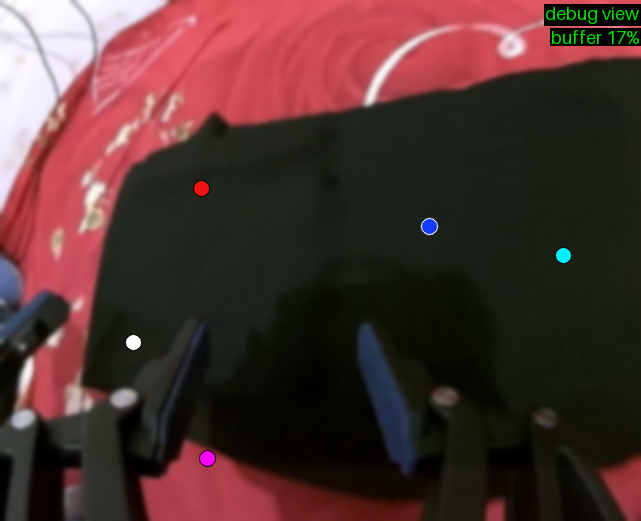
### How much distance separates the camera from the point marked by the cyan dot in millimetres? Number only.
121

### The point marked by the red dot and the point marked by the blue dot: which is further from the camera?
point marked by the red dot

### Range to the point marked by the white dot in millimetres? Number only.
218

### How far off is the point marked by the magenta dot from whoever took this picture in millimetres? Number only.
185

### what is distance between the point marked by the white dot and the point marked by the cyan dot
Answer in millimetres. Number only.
253

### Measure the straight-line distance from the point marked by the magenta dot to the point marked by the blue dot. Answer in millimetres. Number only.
180

